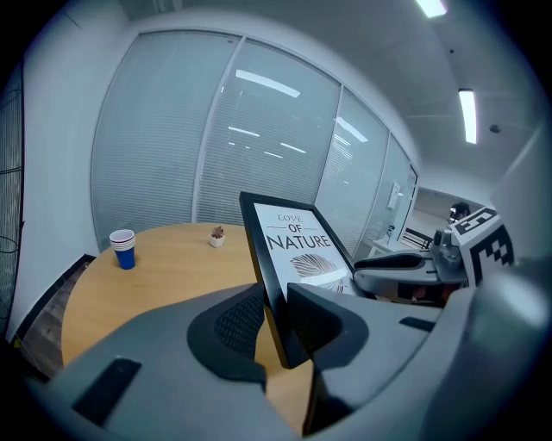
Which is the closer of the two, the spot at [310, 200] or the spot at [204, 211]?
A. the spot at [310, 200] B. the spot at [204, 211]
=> B.
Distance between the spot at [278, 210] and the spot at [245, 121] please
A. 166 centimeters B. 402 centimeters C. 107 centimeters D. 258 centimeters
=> C.
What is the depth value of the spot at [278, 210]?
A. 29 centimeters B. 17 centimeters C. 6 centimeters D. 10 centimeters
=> B.
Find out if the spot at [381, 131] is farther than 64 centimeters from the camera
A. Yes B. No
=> A.
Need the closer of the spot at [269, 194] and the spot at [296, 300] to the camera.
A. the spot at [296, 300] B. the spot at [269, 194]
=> A.
